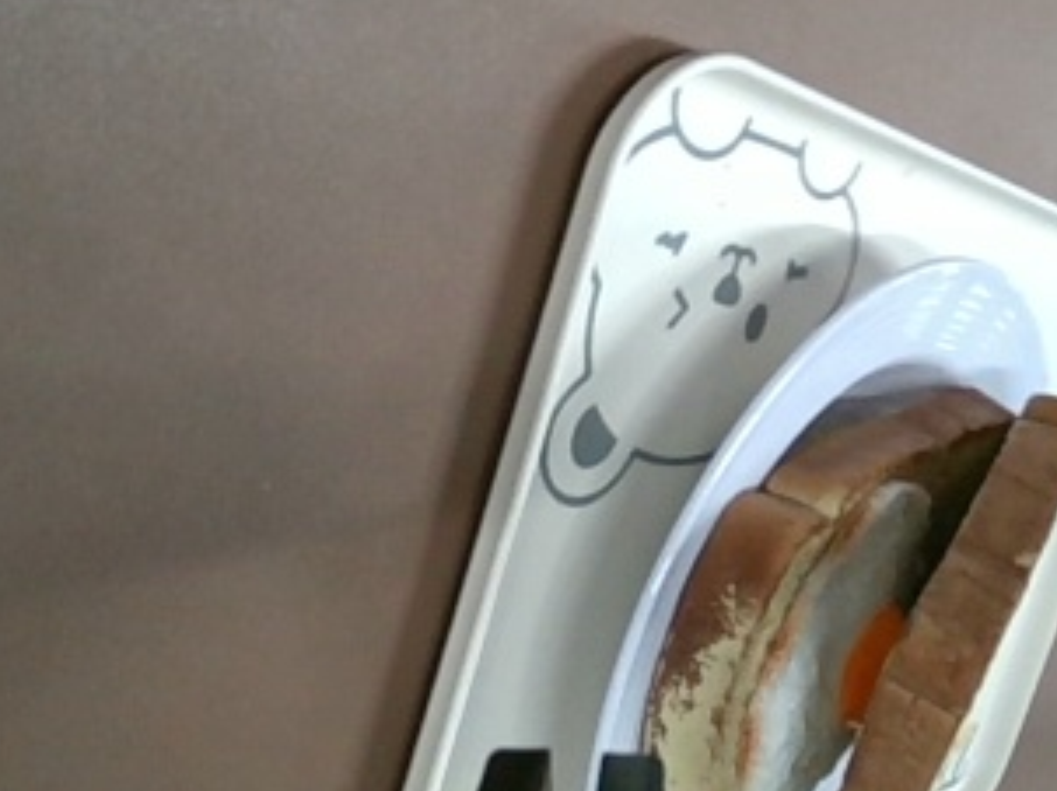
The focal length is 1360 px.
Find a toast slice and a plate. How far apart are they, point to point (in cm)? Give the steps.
Toast slice: pixel (925, 687), depth ≈ 28.5 cm
Plate: pixel (950, 320), depth ≈ 37.5 cm
Difference in the image plane ≈ 8.4 cm
Depth difference = 37.5 - 28.5 = 9.0 cm
Straight-line distance = √(difference in the image plane² + depth difference²) = √(8.4² + 9.0²) = 12.3 cm
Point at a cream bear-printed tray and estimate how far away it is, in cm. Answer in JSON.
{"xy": [740, 211], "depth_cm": 34.1}
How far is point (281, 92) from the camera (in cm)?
23.3
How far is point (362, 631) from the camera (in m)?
0.29
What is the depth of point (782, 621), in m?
0.32
